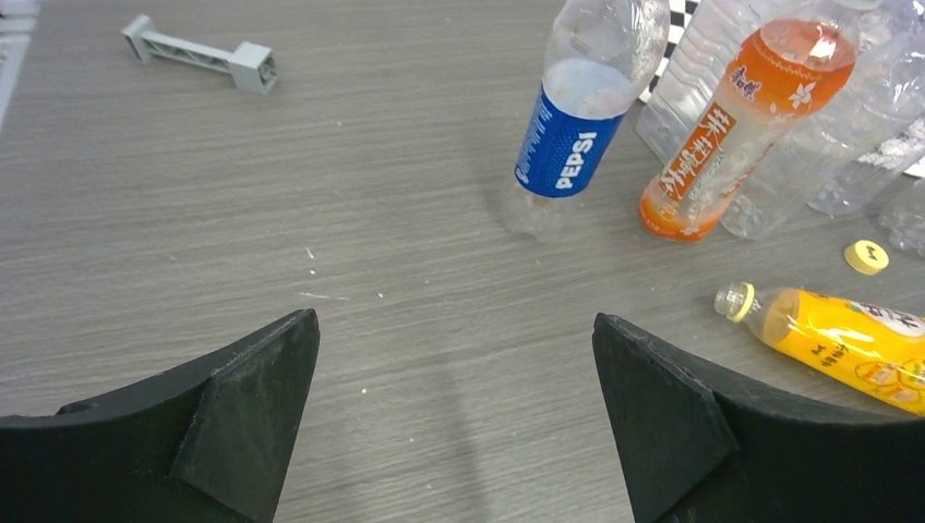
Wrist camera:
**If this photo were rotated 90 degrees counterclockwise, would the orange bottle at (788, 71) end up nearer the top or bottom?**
top

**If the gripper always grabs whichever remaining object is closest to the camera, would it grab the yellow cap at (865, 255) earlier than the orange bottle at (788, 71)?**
no

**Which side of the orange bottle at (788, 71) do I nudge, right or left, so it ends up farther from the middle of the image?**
left

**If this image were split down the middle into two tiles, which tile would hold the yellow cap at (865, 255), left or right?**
right

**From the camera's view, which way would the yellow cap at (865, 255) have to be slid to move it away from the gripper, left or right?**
right

